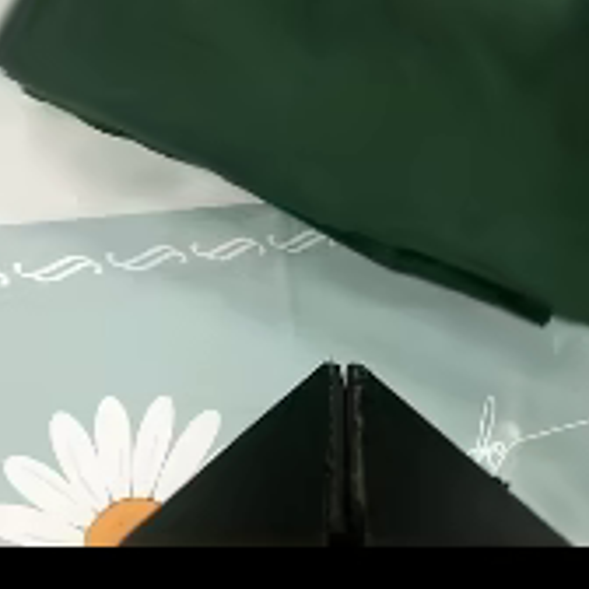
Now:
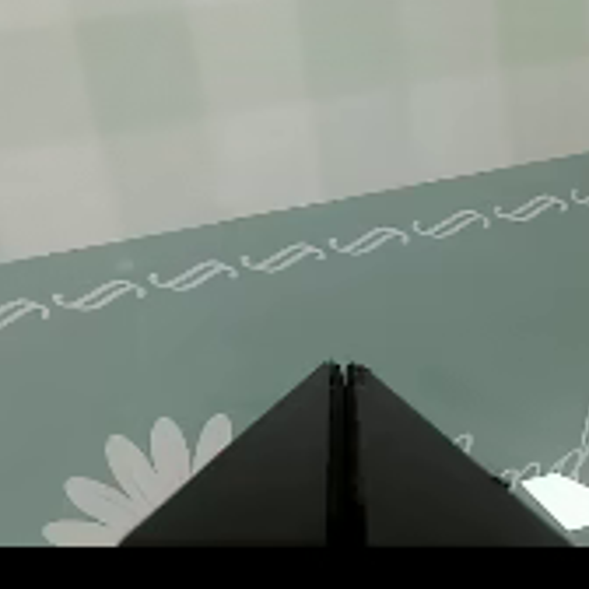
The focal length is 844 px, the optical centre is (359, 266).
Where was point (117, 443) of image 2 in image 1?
[62, 421]
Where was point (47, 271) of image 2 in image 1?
[11, 241]
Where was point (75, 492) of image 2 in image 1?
[15, 473]
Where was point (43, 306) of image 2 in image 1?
[3, 275]
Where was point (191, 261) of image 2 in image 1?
[146, 244]
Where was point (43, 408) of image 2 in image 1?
out of view
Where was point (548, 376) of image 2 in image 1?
[449, 378]
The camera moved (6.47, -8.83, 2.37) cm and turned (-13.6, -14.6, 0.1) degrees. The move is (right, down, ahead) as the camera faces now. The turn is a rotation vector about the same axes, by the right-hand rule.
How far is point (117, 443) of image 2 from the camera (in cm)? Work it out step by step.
Same point in image 1: (62, 421)
Lens distortion: small
With the camera's turn undone = (62, 421) rotated by (13.6, 14.6, -0.1) degrees = (292, 215)
Shift in y = 215 − 443 = -228 px
Pixels from centre = 215 − 266 = -51 px
Depth = (focal length × move down − pixels from centre × move ahead) / shift = (844 × (-8.83) − (-51) × 2.37) / (-228) = (-7452.52 − (-120.87)) / (-228) = -7331.65 / (-228) = 32.2 cm
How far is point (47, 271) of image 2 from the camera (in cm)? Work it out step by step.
Same point in image 1: (11, 241)
Lens distortion: small
With the camera's turn undone = (11, 241) rotated by (13.6, 14.6, -0.1) degrees = (236, 43)
Shift in y = 43 − 271 = -228 px
Pixels from centre = 43 − 266 = -223 px
Depth = (focal length × move down − pixels from centre × move ahead) / shift = (844 × (-8.83) − (-223) × 2.37) / (-228) = (-7452.52 − (-528.51)) / (-228) = -6924.01 / (-228) = 30.4 cm
